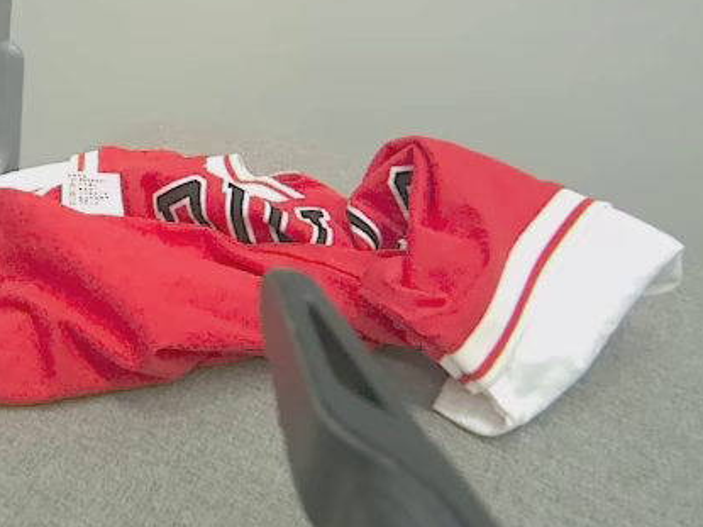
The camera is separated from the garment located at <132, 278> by 290 millimeters.
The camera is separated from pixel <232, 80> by 882 millimeters.
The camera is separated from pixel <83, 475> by 258 millimeters.
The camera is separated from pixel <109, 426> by 278 millimeters.
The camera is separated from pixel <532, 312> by 329 millimeters.
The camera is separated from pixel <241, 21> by 853 millimeters.
